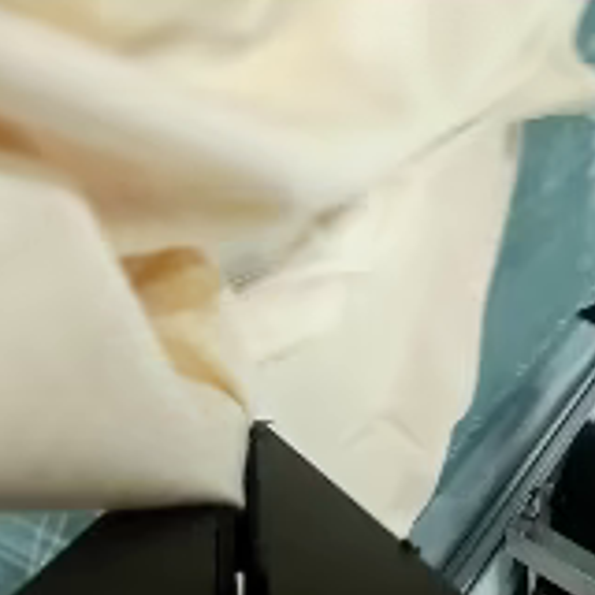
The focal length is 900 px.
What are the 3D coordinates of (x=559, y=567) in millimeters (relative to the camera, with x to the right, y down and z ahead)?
(167, 172, 574)

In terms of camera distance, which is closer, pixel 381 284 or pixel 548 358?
pixel 381 284

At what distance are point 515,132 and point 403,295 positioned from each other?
12.9 cm

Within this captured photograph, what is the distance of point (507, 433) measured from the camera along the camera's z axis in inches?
22.23

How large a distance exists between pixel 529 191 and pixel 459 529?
19.8 centimetres

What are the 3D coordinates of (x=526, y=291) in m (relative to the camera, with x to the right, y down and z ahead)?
(0.135, -0.003, 0.538)

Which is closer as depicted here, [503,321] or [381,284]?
[381,284]

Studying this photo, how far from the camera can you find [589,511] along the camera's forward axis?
0.602m

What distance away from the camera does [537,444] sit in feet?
2.035

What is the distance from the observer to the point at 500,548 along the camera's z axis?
1.917 ft

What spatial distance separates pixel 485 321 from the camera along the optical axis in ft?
1.597

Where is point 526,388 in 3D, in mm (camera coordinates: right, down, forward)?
(146, 58, 579)

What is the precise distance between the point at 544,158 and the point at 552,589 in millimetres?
284

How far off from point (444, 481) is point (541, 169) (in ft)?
0.598

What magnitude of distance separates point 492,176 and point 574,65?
0.351 feet

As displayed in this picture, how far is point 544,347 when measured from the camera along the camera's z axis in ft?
1.945

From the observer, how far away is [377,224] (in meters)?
0.359

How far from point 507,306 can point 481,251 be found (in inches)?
2.75

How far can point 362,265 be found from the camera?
35.3 cm

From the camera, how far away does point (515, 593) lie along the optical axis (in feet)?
2.079

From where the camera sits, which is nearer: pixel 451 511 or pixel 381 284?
pixel 381 284
